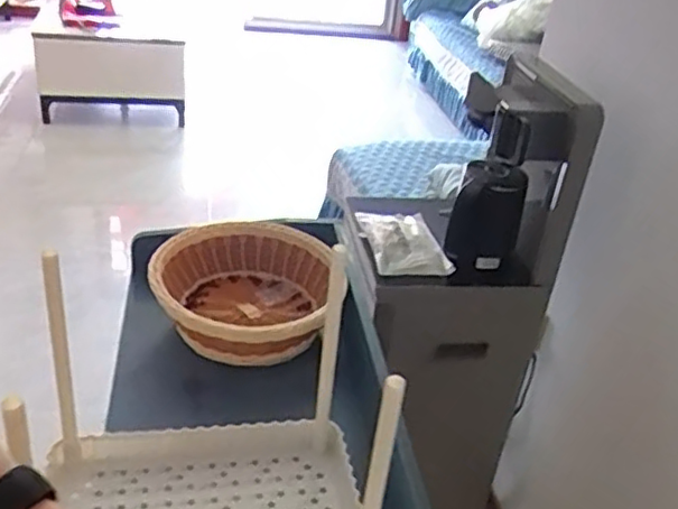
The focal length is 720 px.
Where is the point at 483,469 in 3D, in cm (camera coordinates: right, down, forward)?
(27.3, 40.5, 135.2)

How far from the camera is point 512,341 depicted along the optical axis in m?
1.320

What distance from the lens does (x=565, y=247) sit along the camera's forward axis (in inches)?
53.84

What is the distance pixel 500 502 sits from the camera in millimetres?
1680

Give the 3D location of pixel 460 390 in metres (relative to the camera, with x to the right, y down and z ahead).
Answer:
(0.220, 0.247, 1.300)

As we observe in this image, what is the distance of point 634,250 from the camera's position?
3.843ft

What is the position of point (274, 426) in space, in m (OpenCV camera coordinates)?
(-0.070, 0.184, 0.767)

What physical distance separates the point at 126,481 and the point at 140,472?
1.6 centimetres

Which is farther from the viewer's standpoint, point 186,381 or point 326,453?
point 186,381

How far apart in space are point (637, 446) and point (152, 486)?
3.282ft

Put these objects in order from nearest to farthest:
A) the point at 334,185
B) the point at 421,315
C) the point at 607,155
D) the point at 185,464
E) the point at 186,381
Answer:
1. the point at 185,464
2. the point at 186,381
3. the point at 607,155
4. the point at 421,315
5. the point at 334,185

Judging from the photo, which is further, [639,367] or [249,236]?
[639,367]

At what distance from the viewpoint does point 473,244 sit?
1.237 m

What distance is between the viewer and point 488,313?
1.292 metres

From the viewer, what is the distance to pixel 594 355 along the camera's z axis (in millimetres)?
1395

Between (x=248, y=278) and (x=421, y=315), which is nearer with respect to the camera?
(x=248, y=278)

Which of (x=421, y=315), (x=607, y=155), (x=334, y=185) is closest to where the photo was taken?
(x=607, y=155)

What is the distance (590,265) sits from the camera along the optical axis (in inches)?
51.96

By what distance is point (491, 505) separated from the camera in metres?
1.703

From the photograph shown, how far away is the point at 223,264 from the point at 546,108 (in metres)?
0.610

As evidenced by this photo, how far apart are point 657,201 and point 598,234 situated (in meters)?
0.217

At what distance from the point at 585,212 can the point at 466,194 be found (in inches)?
8.77

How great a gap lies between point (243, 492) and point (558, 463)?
3.398 feet
